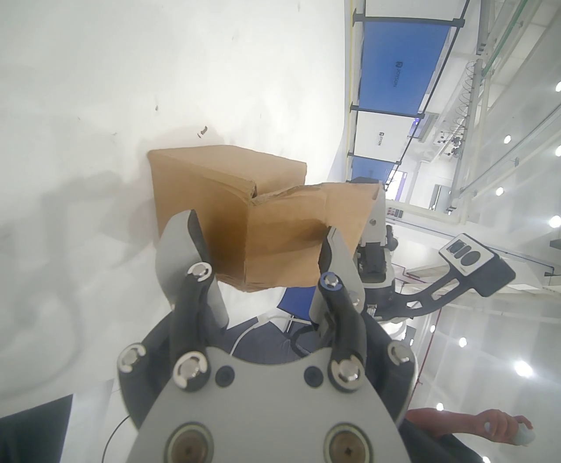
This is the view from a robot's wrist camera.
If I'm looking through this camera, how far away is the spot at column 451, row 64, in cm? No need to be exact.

403 cm

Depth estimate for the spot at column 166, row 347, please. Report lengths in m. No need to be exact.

0.07 m

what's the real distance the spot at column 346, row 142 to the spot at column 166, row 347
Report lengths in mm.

4824 mm

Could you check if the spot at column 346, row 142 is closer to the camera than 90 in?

no

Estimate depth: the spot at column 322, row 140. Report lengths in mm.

494 mm

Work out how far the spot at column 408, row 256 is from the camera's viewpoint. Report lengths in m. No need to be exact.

6.50 m

